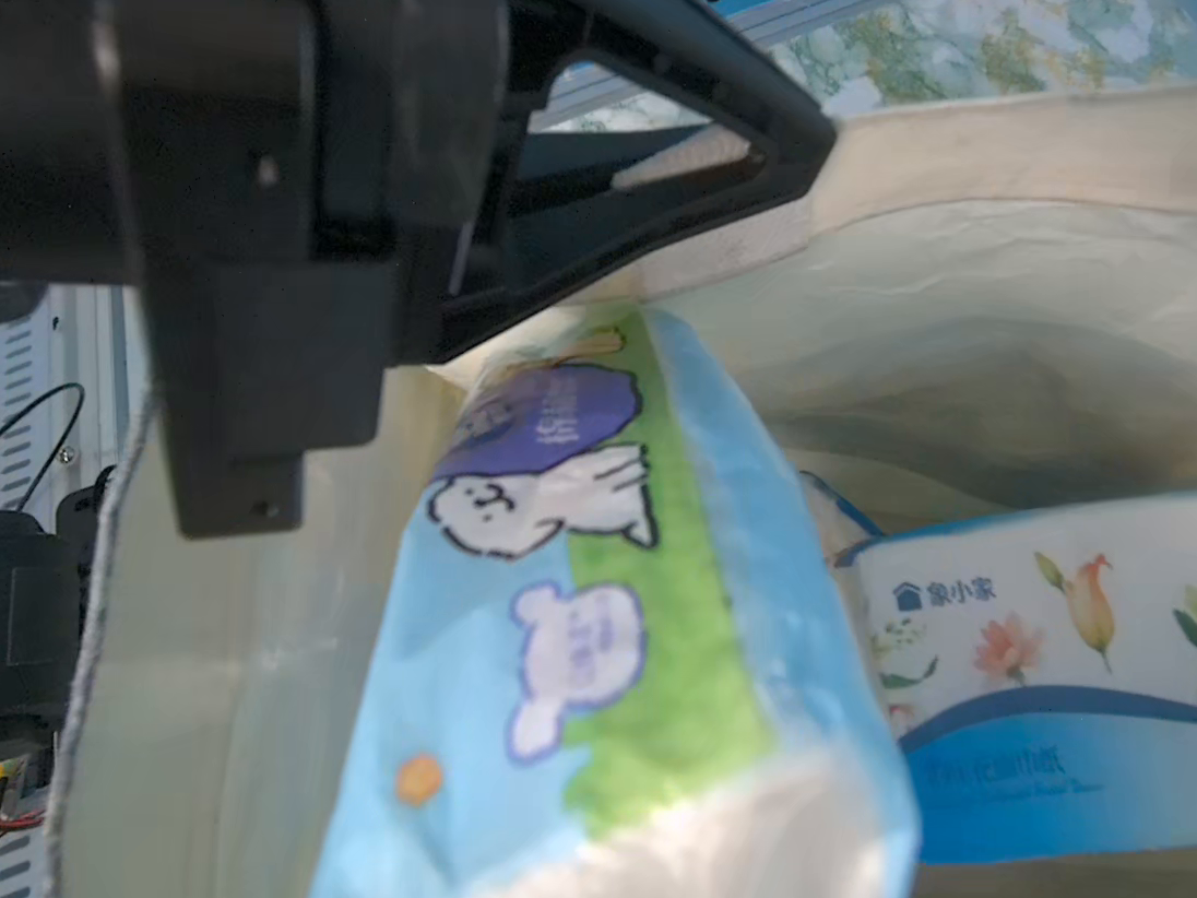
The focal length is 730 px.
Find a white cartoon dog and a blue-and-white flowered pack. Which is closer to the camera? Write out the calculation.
White cartoon dog: at (607, 674), depth ≈ 6.4 cm
Blue-and-white flowered pack: at (1173, 674), depth ≈ 16.6 cm
Compare the depths: 6.4 < 16.6
Closer to the camera: white cartoon dog
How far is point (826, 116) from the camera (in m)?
0.128
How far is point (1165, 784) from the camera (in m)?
0.161
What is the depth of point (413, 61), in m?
0.062
